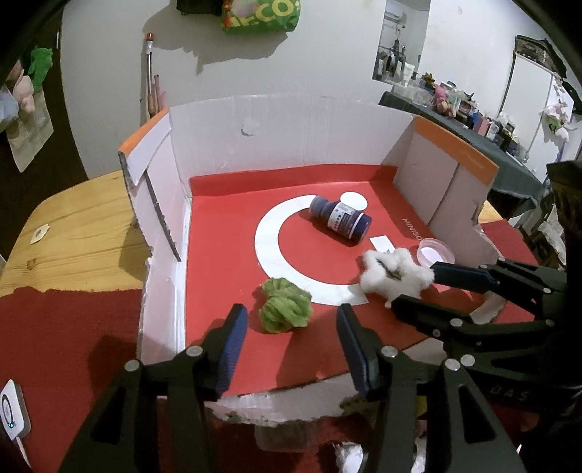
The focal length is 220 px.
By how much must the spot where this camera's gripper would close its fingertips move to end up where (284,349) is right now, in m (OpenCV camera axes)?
(-0.004, 0.028, 0.003)

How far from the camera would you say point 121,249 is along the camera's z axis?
18.4 centimetres

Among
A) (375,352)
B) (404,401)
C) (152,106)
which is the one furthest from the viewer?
(152,106)

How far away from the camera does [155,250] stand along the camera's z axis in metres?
0.128

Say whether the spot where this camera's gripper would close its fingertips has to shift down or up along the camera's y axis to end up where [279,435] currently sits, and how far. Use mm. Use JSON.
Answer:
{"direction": "down", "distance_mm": 73}

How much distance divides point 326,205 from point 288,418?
6.85 inches

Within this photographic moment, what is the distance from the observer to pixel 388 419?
0.044 m

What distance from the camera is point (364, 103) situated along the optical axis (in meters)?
0.192

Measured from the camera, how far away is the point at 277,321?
0.130 metres

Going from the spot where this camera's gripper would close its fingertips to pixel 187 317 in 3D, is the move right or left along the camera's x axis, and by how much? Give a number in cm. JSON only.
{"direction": "left", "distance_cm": 7.4}

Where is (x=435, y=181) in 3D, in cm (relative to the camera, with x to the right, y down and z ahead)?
(16.5, -8.1, 20.7)

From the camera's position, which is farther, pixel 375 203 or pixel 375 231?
pixel 375 203

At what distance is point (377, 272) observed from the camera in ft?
0.540

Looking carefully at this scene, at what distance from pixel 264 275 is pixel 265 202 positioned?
92mm

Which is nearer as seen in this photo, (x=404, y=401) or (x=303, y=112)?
(x=404, y=401)

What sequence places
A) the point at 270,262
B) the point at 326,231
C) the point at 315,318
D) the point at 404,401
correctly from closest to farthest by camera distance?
the point at 404,401
the point at 315,318
the point at 270,262
the point at 326,231

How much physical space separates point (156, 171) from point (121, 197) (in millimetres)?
183

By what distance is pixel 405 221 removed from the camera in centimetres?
23.1

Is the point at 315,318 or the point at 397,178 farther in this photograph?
the point at 397,178

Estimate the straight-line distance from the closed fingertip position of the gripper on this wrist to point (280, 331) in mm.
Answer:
18

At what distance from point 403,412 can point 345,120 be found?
0.248 m

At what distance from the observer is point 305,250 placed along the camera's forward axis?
0.194 m

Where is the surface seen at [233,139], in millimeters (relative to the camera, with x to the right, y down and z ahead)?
(-57, -111, 195)

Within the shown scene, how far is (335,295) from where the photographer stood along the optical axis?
6.46 inches

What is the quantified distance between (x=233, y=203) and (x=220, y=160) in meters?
0.048

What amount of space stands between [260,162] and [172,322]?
175 mm

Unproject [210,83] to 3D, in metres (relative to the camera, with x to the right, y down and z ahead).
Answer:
(-0.390, -0.813, 0.797)
